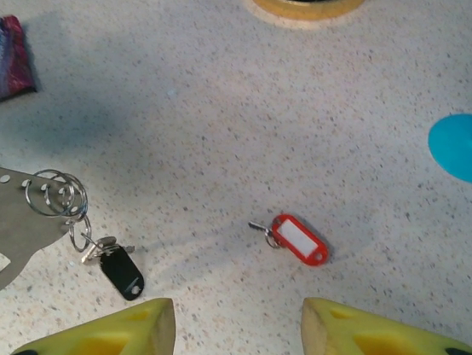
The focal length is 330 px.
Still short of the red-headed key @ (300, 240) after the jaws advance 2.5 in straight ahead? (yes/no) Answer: yes
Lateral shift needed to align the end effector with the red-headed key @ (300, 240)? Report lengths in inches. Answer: right 2 in
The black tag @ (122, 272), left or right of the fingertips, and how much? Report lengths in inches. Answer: left 3 in
